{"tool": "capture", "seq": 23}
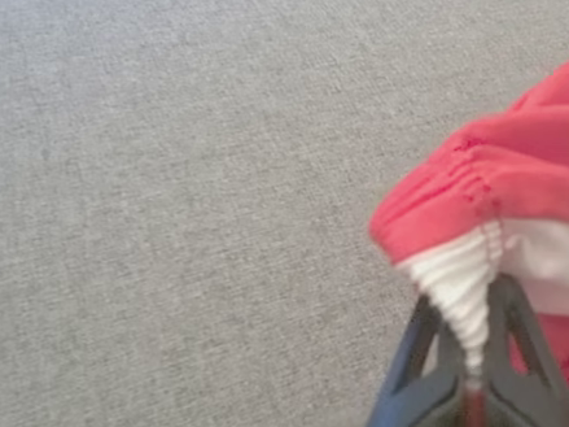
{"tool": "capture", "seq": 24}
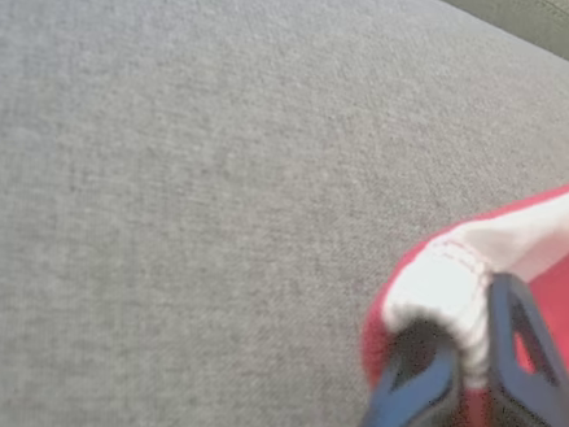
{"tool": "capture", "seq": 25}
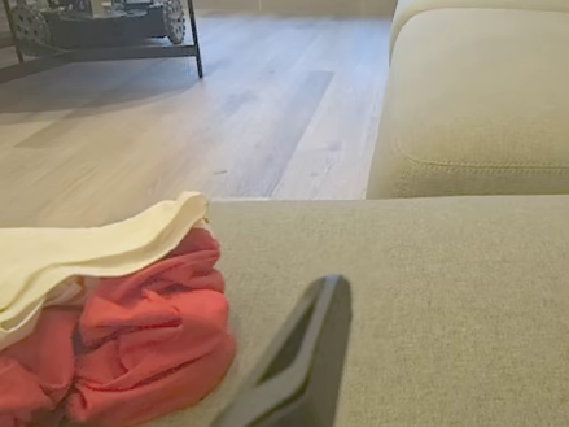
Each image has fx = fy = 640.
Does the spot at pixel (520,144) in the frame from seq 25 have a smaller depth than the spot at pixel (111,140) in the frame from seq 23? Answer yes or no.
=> no
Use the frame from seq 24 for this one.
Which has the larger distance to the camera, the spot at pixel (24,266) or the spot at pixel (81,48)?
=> the spot at pixel (81,48)
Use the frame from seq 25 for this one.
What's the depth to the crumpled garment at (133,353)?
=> roughly 31.9 cm
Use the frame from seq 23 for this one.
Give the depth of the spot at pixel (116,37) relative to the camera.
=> roughly 26.9 cm
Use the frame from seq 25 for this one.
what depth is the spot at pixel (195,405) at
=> roughly 32.2 cm
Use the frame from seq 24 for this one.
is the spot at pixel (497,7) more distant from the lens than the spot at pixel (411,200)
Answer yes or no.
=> yes
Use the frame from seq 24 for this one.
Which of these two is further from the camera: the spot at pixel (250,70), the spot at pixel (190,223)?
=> the spot at pixel (250,70)
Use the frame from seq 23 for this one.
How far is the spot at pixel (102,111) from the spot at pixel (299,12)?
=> roughly 9.3 cm
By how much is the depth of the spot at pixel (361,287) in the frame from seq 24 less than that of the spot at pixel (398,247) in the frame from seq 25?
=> 29.0 cm
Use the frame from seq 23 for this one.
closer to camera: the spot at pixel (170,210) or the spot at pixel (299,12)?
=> the spot at pixel (170,210)
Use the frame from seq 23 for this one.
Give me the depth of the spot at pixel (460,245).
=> roughly 8.9 cm
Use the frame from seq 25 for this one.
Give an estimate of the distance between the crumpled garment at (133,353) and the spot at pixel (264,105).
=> roughly 192.1 cm
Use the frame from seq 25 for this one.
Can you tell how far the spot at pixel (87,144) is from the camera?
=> roughly 192.6 cm
